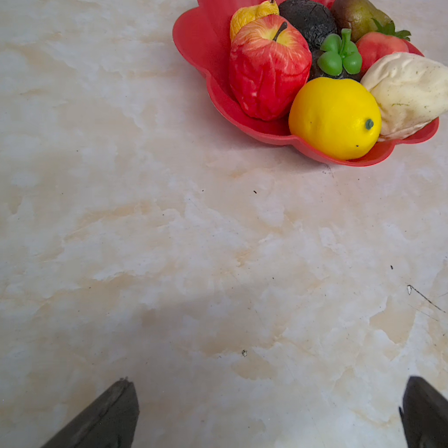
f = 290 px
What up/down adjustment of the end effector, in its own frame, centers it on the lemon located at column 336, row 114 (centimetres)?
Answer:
6.3 centimetres up
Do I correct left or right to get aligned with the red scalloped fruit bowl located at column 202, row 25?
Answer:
Left
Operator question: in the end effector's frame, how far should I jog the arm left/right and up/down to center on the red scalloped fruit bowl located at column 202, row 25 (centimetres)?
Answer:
5.7 centimetres left, then 12.5 centimetres up
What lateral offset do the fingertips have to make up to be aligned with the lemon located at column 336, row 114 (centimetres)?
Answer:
5.2 centimetres right
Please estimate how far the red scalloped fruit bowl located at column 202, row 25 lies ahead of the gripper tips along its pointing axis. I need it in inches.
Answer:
Around 10.0 inches
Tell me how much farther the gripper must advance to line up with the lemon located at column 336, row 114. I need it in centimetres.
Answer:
Around 16.5 centimetres
